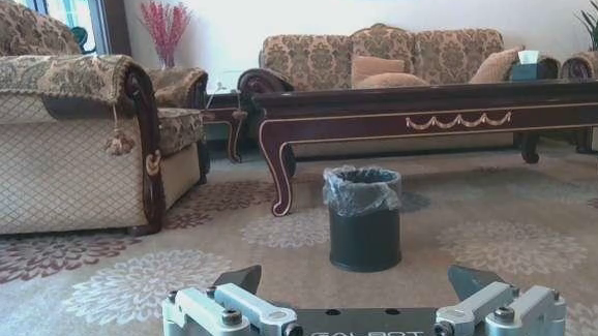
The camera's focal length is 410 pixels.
Next, the distance between the trash bin near <362, 195> and the curved table leg near <530, 141>. Report lengths in centimeters. No need to be exact. Leave out the unit. 181
I need the width of the trash bin near <362, 195>. Report lengths in centimeters. No need to be exact. Leave out the unit. 20
How much does the trash bin near <362, 195> measure along its longest side? Report lengths in centimeters. No need to be exact. Leave out the unit. 33
